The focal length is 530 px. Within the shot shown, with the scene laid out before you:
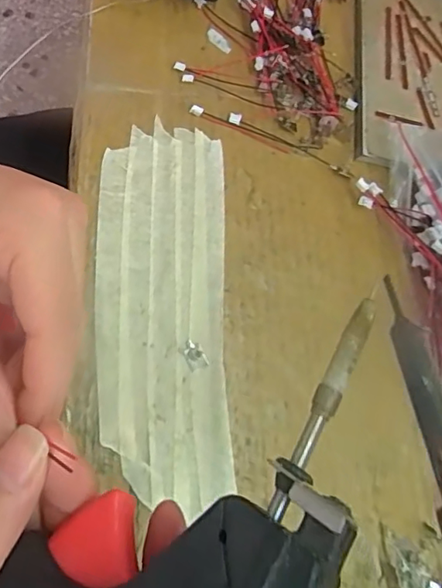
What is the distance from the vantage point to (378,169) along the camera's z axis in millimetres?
323

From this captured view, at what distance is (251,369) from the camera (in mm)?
292

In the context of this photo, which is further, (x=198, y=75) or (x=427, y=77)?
(x=427, y=77)

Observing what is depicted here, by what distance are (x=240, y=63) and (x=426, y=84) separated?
4.72 inches

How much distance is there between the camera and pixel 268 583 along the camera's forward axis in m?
0.142

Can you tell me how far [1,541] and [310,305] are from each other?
195mm

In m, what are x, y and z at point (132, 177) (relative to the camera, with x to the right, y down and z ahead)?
(-0.050, -0.067, 0.292)

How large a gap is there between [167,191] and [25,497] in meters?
0.180

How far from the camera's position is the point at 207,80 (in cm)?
31.1

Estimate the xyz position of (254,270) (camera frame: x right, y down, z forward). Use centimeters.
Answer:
(1.6, -1.7, 30.2)

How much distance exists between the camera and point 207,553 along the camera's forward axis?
0.495 feet

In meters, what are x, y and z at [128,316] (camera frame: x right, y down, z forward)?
(-0.048, 0.009, 0.279)

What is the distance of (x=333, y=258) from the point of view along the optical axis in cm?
31.5

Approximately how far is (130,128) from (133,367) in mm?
131

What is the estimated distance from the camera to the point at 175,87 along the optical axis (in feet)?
1.010

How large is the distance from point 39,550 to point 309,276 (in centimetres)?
19.2

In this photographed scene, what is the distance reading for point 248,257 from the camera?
0.302 metres

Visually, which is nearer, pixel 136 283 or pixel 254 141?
pixel 136 283

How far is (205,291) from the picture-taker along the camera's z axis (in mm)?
292

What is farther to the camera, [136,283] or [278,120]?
[278,120]

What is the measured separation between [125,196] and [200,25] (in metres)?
0.133
